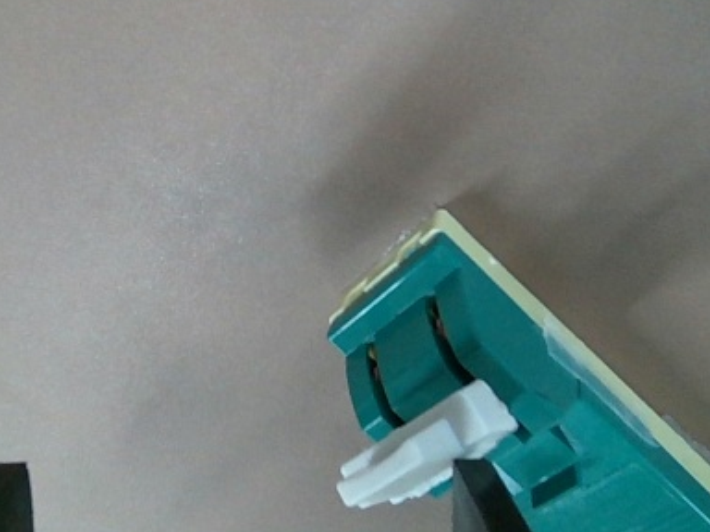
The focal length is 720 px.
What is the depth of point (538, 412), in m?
0.16
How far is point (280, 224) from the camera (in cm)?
21.5
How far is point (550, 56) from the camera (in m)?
0.18
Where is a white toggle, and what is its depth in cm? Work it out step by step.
Position in the image: (422, 453)
Edges: (406, 425), (443, 482)
Apparent size = √((443 - 406)² + (482 - 425)²) = 68 px
Physical size ≈ 1.5 cm
Distance = focal length · physical size / apparent size = 720 · 1.5 / 68 = 15.9 cm
